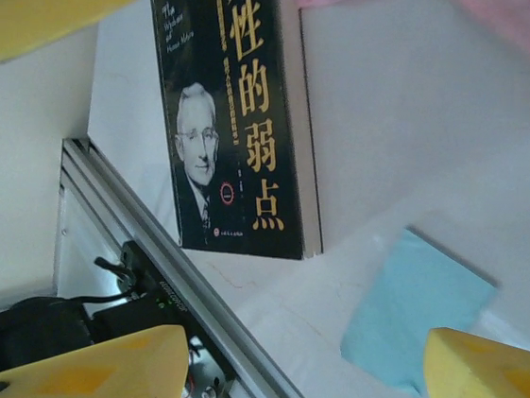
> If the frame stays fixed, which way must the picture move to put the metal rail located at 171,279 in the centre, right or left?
right
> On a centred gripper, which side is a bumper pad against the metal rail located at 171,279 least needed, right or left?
right
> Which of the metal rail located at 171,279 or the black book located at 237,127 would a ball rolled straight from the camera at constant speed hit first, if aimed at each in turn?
the black book
